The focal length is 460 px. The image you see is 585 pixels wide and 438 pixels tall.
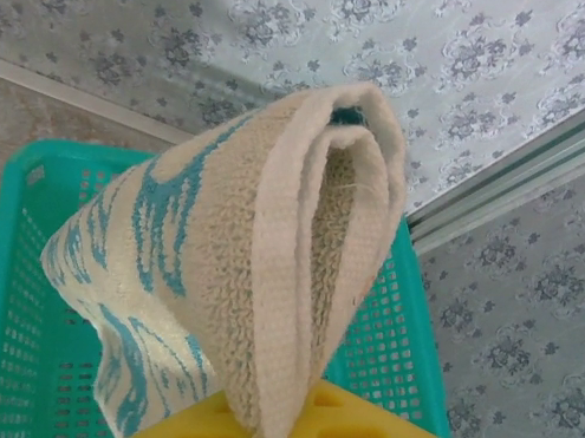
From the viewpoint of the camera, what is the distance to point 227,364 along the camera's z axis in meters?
0.069

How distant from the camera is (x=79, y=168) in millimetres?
343

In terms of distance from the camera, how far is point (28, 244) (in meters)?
0.322

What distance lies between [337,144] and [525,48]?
1.293ft

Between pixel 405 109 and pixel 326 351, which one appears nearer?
pixel 326 351

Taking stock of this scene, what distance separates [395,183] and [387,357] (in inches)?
15.19

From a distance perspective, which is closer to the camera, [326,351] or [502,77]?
[326,351]

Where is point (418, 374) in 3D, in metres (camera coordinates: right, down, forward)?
(0.111, 0.137, 0.407)

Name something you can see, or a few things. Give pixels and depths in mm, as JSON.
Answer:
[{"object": "teal basket", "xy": [8, 337], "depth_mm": 282}, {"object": "cream-and-teal towel", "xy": [245, 254], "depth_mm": 66}]

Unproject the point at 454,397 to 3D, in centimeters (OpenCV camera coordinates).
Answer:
(17.9, 19.8, 51.2)

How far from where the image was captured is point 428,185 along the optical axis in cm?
58.2

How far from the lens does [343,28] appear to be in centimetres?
39.8

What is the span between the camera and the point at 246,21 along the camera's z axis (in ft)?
1.317

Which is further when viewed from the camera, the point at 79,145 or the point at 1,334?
the point at 79,145

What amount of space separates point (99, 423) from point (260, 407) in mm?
356

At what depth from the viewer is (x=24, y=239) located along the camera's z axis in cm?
31.3

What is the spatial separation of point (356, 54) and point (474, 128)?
15.5 cm

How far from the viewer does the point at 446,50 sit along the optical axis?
1.336 feet
